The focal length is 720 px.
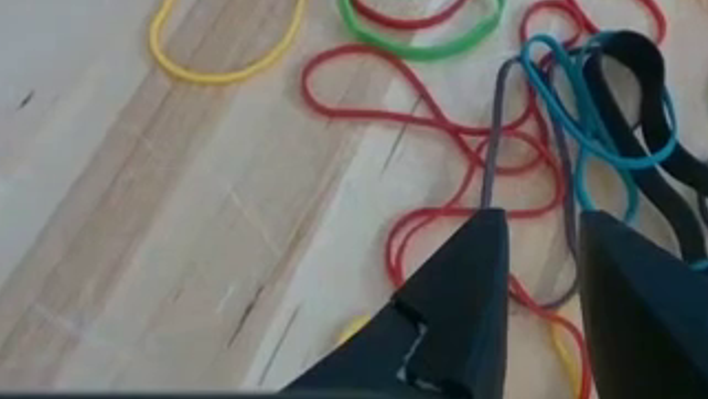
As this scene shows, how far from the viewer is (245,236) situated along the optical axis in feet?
0.753

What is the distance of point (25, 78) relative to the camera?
0.243 m

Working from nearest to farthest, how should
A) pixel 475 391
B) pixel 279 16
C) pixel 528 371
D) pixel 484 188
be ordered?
pixel 475 391
pixel 528 371
pixel 484 188
pixel 279 16

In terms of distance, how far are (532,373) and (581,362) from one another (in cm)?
1.6

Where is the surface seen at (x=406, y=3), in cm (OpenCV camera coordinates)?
(2.0, -7.4, 26.7)

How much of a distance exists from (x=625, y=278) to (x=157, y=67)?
0.200 metres

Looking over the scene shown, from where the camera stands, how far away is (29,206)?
0.228 meters

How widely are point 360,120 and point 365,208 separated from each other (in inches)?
1.25

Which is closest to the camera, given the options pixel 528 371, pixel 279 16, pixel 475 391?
pixel 475 391

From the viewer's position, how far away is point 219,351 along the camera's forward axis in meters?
0.216

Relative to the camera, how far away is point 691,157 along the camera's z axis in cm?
23.8

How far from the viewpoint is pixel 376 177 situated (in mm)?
240

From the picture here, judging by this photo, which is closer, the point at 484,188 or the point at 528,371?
the point at 528,371

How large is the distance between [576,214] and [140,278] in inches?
5.41

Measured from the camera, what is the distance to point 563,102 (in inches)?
9.98

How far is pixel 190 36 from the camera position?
0.254 meters

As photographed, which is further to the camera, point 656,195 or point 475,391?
point 656,195

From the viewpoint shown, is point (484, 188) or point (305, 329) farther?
point (484, 188)

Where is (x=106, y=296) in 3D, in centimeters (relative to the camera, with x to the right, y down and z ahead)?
(-6.7, 2.6, 22.0)

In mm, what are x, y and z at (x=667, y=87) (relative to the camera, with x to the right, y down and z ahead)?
(122, -43, 264)

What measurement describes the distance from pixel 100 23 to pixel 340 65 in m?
0.080

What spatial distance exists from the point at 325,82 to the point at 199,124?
43 millimetres

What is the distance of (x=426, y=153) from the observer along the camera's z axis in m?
0.244
